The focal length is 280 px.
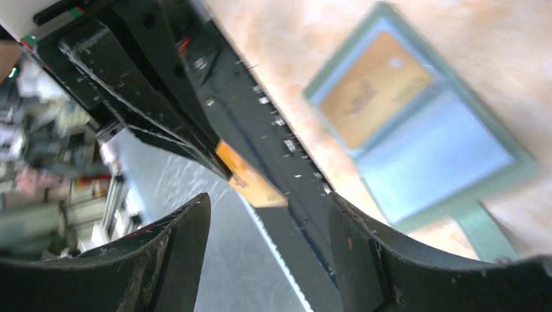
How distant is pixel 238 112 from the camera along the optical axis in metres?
0.357

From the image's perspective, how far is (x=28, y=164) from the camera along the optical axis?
2648 mm

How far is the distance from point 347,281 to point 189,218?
2.57 inches

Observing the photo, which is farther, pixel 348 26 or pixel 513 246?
pixel 348 26

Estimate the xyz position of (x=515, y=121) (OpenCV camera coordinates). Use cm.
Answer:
(14.9, -2.3, 17.3)

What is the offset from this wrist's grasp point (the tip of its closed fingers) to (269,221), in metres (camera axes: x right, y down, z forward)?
(-0.004, 0.058, 0.200)

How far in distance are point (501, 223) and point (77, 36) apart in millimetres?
271

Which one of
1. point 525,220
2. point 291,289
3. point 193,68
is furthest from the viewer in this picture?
point 193,68

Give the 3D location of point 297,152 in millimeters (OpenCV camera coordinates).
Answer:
(23, -6, 303)

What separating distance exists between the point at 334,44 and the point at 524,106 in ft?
0.479

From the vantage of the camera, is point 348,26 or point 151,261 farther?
point 348,26

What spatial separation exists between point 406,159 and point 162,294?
0.632 feet

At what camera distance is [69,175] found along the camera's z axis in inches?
127.74

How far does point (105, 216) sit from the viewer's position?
821 mm

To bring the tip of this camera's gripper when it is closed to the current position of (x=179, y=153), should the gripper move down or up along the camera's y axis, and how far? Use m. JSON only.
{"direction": "up", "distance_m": 0.024}

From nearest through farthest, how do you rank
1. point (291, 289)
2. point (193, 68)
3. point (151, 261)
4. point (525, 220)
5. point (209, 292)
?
point (151, 261)
point (525, 220)
point (291, 289)
point (193, 68)
point (209, 292)

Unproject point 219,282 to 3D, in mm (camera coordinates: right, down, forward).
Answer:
(-92, 203, 457)

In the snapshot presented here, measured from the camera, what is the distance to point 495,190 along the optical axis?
0.612 ft

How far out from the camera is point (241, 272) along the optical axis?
41.3 cm

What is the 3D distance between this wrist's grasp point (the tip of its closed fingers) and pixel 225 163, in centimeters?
6.0

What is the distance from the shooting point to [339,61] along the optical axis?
0.243 m

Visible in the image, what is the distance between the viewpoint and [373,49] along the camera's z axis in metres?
0.219

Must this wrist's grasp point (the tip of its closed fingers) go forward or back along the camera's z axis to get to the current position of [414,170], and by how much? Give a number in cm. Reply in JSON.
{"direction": "forward", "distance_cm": 6.3}

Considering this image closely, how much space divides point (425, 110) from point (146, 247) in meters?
0.199

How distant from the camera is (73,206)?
10.744 ft

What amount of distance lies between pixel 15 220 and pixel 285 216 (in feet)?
14.469

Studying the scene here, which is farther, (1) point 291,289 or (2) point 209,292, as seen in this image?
(2) point 209,292
